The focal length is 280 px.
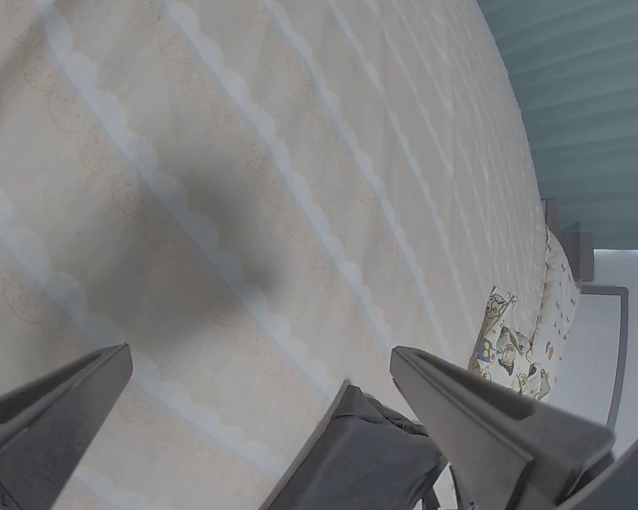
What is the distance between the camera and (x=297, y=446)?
21.9 cm

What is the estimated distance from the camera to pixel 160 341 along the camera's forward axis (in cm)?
14.0

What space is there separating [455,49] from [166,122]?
553 millimetres

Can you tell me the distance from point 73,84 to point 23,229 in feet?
0.26

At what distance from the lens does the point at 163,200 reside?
0.14 m

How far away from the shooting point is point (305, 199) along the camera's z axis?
0.20 metres

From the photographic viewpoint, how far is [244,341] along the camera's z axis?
0.580 feet

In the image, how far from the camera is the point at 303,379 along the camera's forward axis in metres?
0.21

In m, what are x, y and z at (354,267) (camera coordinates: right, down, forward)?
(0.030, 0.011, 0.244)

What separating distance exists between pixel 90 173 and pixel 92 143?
1.6 centimetres

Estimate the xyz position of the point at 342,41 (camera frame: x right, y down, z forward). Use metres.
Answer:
(0.031, -0.194, 0.222)

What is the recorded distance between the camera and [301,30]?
18.9 centimetres

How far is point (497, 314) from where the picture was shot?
1.638 ft

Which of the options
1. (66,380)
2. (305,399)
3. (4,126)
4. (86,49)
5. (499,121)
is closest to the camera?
(66,380)

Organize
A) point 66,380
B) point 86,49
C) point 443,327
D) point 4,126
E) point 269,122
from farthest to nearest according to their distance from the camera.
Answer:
point 443,327 → point 269,122 → point 86,49 → point 4,126 → point 66,380

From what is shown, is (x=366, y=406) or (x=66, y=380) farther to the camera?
(x=366, y=406)

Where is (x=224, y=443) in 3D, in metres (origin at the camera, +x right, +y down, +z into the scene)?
(-0.058, 0.132, 0.172)

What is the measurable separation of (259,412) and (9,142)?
0.22 m

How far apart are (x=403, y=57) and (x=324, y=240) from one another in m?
0.26

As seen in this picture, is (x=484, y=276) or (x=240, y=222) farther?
(x=484, y=276)

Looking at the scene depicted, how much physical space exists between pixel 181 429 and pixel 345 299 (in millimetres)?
153

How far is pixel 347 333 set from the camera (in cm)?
24.5

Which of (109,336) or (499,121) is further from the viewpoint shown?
(499,121)
